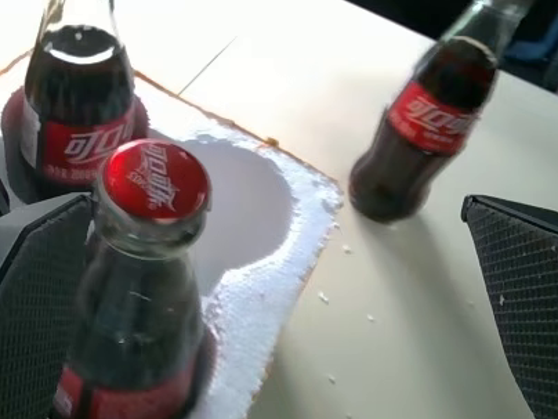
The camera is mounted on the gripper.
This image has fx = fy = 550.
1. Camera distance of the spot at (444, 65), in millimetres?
312 millimetres
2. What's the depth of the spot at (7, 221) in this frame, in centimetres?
7.8 centimetres
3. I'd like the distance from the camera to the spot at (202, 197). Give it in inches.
5.3 inches
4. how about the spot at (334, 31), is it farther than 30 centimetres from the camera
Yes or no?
yes
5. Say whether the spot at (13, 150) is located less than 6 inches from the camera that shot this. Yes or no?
no
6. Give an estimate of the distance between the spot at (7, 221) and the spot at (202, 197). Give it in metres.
0.060 metres
